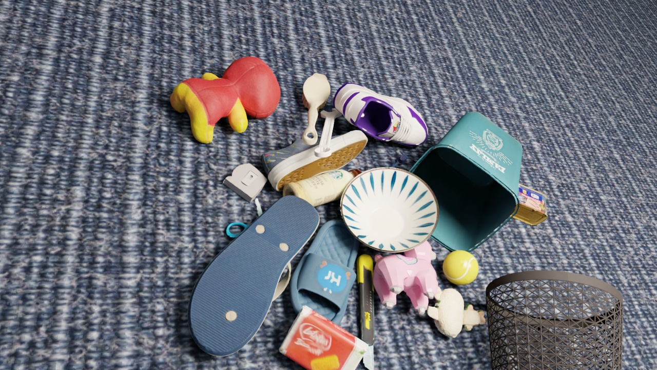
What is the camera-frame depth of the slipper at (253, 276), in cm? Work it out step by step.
Edges: (297, 197), (201, 349)
True size across the view ≈ 28.5 cm
Size in the image = sqrt((297 - 201)^2 + (349 - 197)^2) = 180 px
Focal length ≈ 470 px
Depth = focal length * true size / size in the image = 470 * 28.5 / 180 = 74.4 cm
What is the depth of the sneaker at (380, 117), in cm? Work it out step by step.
Edges: (333, 101), (428, 131)
True size across the view ≈ 20.7 cm
Size in the image = sqrt((428 - 333)^2 + (131 - 101)^2) = 100 px
Depth = focal length * true size / size in the image = 470 * 20.7 / 100 = 97.3 cm
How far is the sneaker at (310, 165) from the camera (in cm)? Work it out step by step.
Edges: (266, 172), (366, 135)
True size across the view ≈ 20.5 cm
Size in the image = sqrt((366 - 266)^2 + (172 - 135)^2) = 107 px
Depth = focal length * true size / size in the image = 470 * 20.5 / 107 = 90.0 cm
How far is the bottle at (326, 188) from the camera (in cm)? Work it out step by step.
Edges: (282, 195), (360, 172)
True size across the view ≈ 15.3 cm
Size in the image = sqrt((360 - 282)^2 + (195 - 172)^2) = 81 px
Depth = focal length * true size / size in the image = 470 * 15.3 / 81 = 88.8 cm
